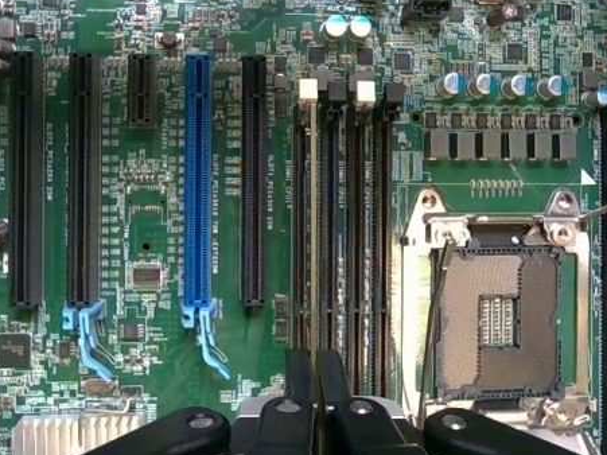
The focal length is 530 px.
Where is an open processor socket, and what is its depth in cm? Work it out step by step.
Pixel: (504, 310)
Edges: (395, 308), (590, 308)
Size in pixels = 590 - 395 = 195 px
Physical size: about 8.1 cm
Distance = focal length * physical size / size in pixels = 530 * 8.1 / 195 = 22.0 cm
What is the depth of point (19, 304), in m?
0.187
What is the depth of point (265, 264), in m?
0.201
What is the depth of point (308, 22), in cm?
20.4
